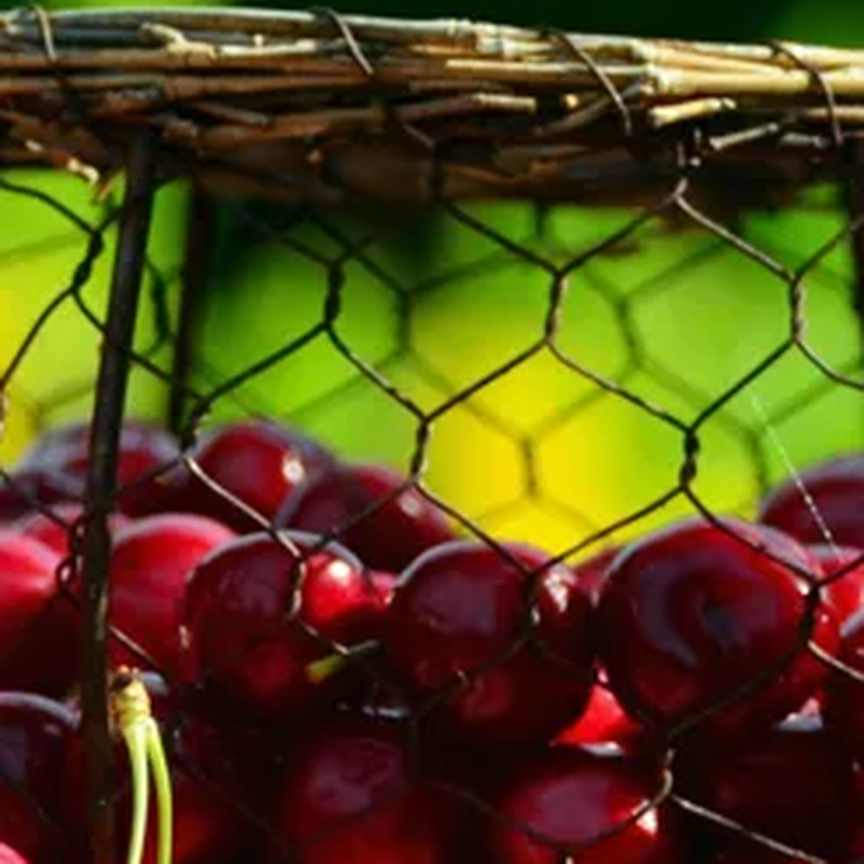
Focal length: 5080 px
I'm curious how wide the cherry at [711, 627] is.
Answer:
2.5 cm, roughly.
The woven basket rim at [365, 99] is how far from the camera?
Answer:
Somewhere near 58.7 cm.
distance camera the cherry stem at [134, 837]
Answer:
Somewhere near 51.9 cm.
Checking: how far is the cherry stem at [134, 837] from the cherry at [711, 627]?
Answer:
It comes to 10.1 cm.
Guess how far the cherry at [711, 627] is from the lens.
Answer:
59.2 cm or so.
